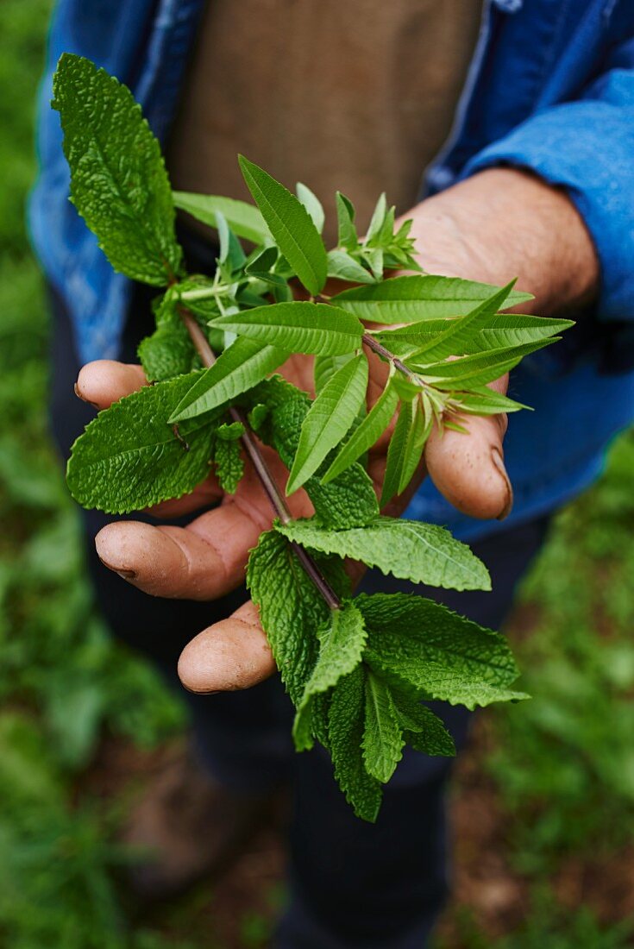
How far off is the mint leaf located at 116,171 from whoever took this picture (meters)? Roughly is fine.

It's about 0.35m away.

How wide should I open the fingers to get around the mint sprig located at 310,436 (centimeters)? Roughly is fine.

The mint sprig located at 310,436: about 12cm.

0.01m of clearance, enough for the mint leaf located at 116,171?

No.

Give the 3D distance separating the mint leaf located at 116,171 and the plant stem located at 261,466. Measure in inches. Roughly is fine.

It's about 3in.

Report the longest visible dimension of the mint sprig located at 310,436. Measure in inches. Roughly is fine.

That's around 7in.

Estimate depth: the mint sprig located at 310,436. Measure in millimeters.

Close to 312mm.

